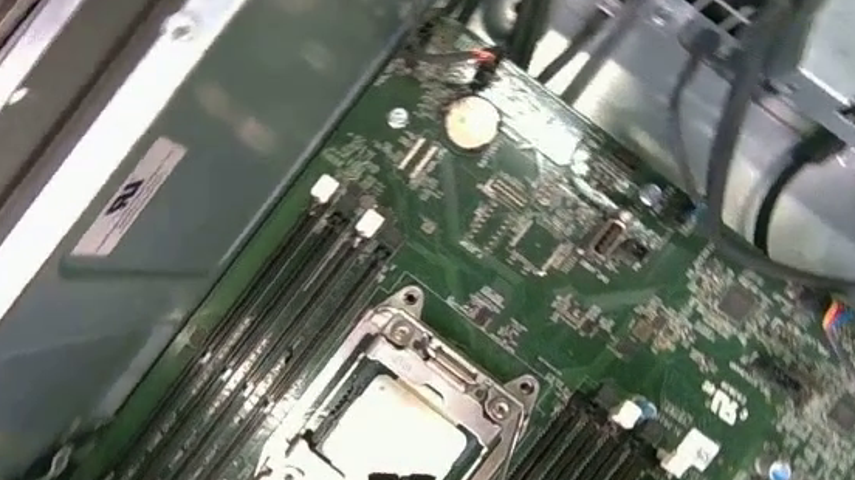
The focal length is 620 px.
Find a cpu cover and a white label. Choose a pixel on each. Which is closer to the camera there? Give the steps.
Cpu cover: pixel (487, 406), depth ≈ 22.9 cm
White label: pixel (143, 194), depth ≈ 13.3 cm
Comparison: 13.3 < 22.9
Answer: white label
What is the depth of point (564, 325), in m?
0.234
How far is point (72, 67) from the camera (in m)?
0.089
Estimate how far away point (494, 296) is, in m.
0.235
